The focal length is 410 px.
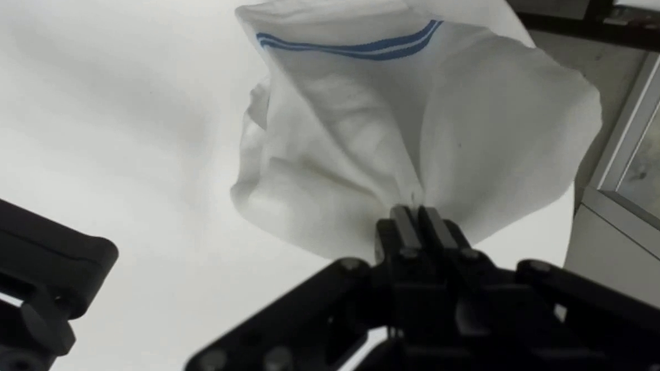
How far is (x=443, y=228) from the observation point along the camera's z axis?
0.149 meters

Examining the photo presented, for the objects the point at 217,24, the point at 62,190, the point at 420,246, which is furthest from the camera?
the point at 62,190

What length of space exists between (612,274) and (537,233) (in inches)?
31.22

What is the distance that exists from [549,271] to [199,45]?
0.366m

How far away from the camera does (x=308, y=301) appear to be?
4.07 inches

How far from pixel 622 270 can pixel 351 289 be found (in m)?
1.201

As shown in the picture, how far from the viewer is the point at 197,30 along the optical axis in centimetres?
38.4

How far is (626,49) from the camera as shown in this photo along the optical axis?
1064mm

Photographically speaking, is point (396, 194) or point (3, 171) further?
point (3, 171)

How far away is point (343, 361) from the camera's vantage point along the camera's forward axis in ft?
0.378

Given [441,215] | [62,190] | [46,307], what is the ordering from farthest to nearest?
[62,190] → [46,307] → [441,215]

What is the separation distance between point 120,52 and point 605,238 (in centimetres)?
120.9

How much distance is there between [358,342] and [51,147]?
42.7cm

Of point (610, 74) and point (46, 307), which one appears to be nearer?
point (46, 307)

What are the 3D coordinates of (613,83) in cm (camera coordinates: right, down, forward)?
(76.4, -27.6, 109.1)

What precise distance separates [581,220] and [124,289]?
119.4cm

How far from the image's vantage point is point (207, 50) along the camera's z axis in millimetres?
393

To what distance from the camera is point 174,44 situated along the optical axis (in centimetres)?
38.8

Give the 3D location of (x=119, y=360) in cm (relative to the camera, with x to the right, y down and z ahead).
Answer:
(-28.0, 23.3, 54.8)

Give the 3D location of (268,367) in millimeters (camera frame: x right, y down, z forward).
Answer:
(-13, 38, 85)

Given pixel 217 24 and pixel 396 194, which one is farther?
pixel 217 24

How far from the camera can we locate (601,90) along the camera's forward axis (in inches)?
43.51

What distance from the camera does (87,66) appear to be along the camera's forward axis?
0.391 meters
